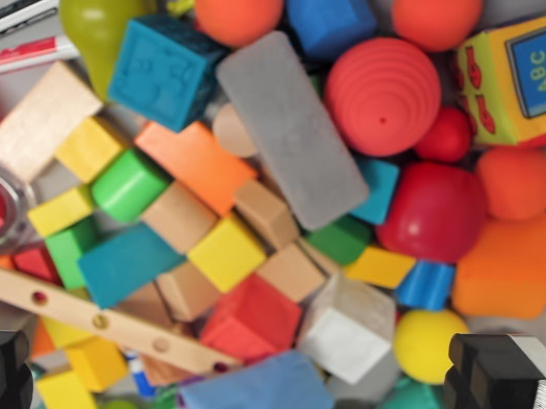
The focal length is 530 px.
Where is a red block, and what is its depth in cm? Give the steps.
Pixel: (251, 326)
Edge pixels: (236, 356), (274, 288)
Apparent span = √((274 − 236)² + (356 − 288)²) = 78 px
Physical span ≈ 6.2 cm
Depth = focal length × physical span / apparent span = 530 × 6.2 / 78 = 42.1 cm
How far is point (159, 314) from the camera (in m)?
0.445
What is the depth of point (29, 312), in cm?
42.8
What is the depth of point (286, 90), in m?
0.350
